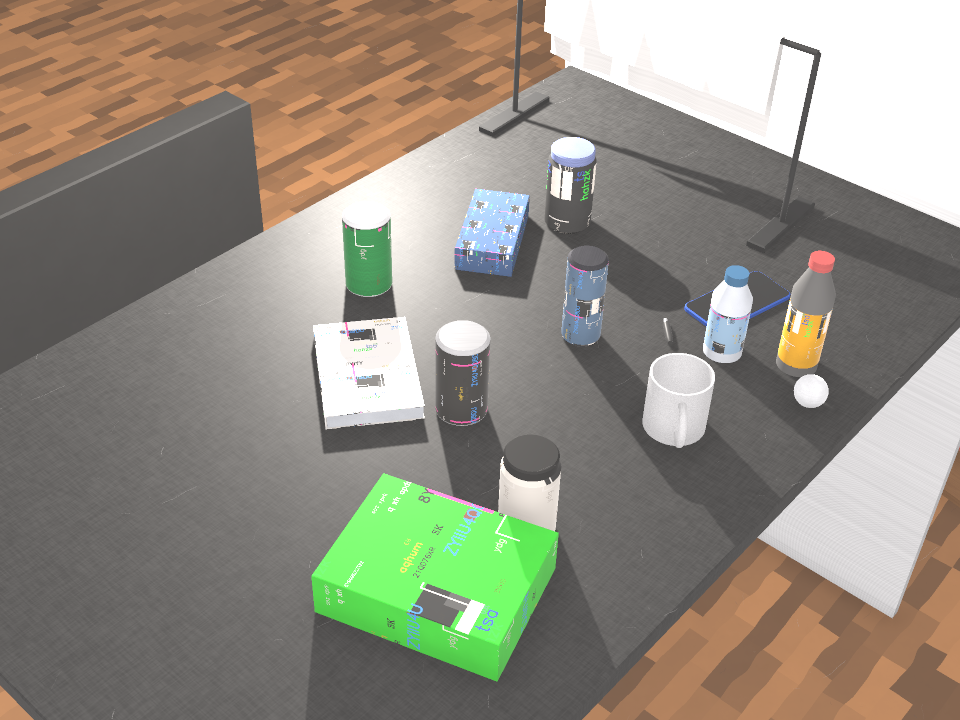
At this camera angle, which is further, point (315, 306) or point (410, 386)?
point (315, 306)

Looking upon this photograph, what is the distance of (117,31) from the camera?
13.957 ft

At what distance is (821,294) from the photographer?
157.2 centimetres

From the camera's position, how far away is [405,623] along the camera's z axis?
128.5 cm

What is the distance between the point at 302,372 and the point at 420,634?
0.472 meters

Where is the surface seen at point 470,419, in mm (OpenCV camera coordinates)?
(-12, 74, 1558)

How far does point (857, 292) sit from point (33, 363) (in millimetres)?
1137

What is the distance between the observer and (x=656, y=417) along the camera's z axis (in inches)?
60.48

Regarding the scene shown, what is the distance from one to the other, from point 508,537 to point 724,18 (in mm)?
872

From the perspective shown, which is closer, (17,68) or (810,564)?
(810,564)

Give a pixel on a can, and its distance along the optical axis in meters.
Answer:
(367, 248), 1.705 meters

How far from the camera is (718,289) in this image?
1.626 m

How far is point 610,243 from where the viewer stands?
6.159 ft

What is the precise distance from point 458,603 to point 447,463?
0.268 metres

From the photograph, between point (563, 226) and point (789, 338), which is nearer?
point (789, 338)

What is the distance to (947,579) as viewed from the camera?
8.243 ft

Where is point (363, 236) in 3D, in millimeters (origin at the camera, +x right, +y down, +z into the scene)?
(-157, -166, 1692)

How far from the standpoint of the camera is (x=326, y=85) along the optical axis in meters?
4.002

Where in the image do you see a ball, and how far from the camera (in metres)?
(811, 391), 1.581 metres
